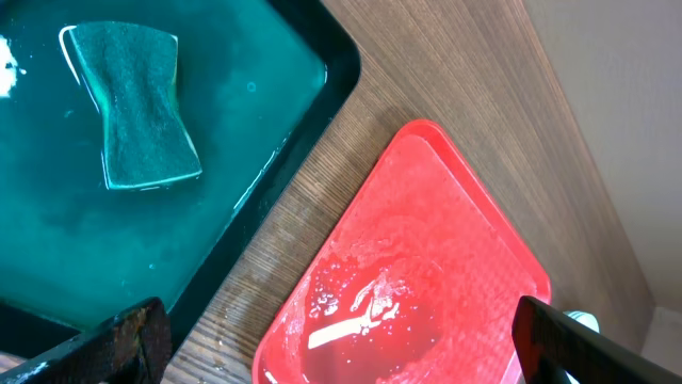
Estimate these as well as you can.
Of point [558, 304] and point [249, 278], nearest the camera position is point [249, 278].
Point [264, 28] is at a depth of 10.0 inches.
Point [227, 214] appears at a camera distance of 10.0 inches.
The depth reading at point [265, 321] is 11.1 inches.
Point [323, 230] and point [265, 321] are 3.5 inches apart.
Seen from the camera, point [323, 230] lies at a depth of 12.0 inches.
